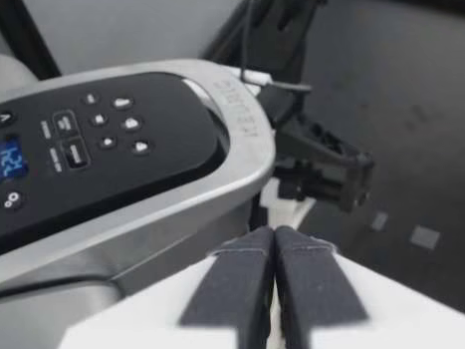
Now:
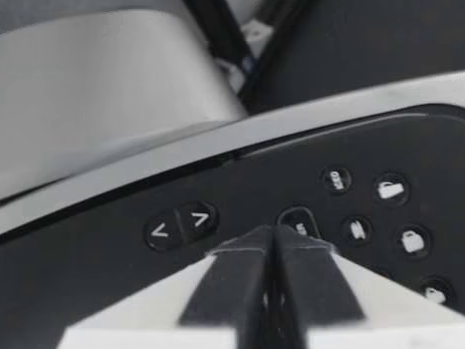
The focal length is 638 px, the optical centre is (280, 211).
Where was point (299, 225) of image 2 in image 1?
[64, 118]
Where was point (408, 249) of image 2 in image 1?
[128, 125]
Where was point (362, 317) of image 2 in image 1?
on the gripper
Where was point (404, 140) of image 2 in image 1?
[133, 80]
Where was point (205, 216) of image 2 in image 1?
[8, 116]
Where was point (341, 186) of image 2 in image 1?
[91, 101]
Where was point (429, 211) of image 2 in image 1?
[143, 109]
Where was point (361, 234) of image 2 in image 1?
[100, 121]
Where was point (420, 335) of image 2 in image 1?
on the gripper
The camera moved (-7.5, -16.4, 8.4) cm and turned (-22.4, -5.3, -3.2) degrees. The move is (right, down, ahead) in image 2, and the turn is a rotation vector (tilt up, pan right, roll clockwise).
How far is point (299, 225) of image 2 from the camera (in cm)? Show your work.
In image 1: (64, 118)
Lens distortion: small
Corrected for the turn = (64, 118) rotated by (22.4, 5.3, 3.2) degrees = (115, -173)
Shift in y = -173 - 225 = -398 px
Pixels from centre = -173 - 211 = -384 px
Depth = (focal length · move down - pixels from centre · move ahead) / shift = (638 · (-16.4) - (-384) · 8.4) / (-398) = (-10463.2 - (-3225.6)) / (-398) = -7237.6 / (-398) = 18.2 cm
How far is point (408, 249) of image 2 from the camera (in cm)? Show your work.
In image 1: (128, 125)
Lens distortion: small
Corrected for the turn = (128, 125) rotated by (22.4, 5.3, 3.2) degrees = (186, -162)
Shift in y = -162 - 249 = -411 px
Pixels from centre = -162 - 211 = -373 px
Depth = (focal length · move down - pixels from centre · move ahead) / shift = (638 · (-16.4) - (-373) · 8.4) / (-411) = (-10463.2 - (-3133.2)) / (-411) = -7330 / (-411) = 17.8 cm
